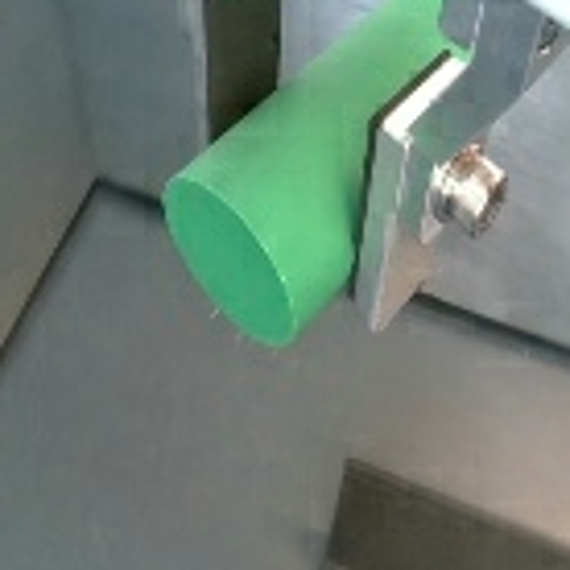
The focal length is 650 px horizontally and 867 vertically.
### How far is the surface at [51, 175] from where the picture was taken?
41.8 cm

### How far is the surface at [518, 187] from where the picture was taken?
40.7 cm

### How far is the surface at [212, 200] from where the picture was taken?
13.1 cm

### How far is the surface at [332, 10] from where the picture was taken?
42.1 cm

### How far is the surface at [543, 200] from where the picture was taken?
40.5 cm

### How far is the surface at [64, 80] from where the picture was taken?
43.8 cm

